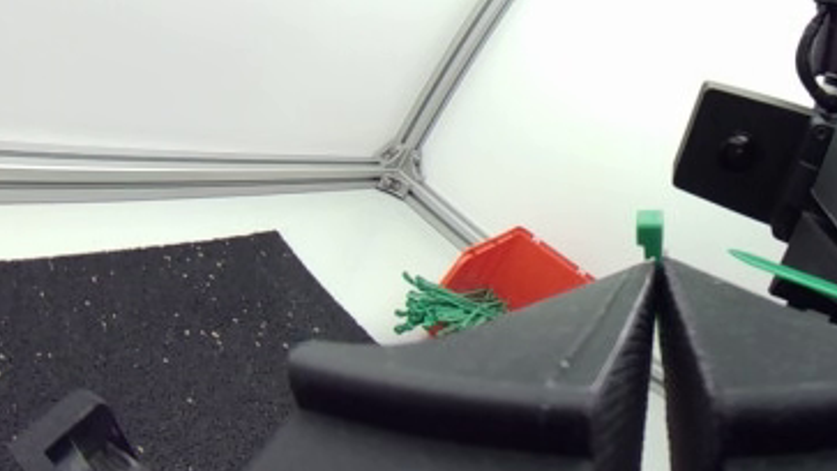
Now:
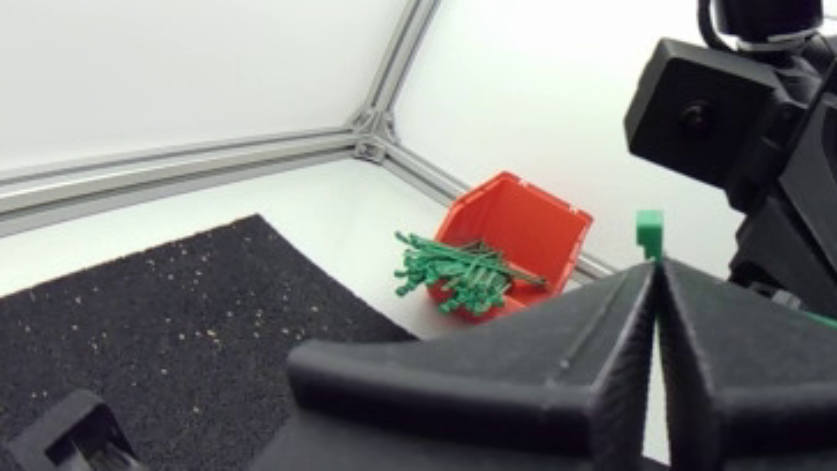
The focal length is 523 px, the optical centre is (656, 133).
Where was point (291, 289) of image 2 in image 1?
[297, 307]
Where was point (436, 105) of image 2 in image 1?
[465, 150]
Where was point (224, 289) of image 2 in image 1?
[234, 296]
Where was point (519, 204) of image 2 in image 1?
[529, 260]
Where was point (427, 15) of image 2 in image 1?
[466, 62]
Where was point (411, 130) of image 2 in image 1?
[438, 170]
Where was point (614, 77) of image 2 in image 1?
[639, 147]
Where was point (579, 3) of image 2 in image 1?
[614, 71]
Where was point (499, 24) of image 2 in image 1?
[534, 81]
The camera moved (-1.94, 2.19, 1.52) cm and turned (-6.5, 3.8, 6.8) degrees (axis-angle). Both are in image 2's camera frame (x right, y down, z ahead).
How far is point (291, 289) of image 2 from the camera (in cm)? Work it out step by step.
Match in image 1: (297, 307)
Lens distortion: too large to triangulate
Depth by eye ≈ 38.3 cm
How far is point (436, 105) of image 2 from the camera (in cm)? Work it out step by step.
Match in image 1: (465, 150)
Lens distortion: too large to triangulate
Depth by eye ≈ 82.1 cm
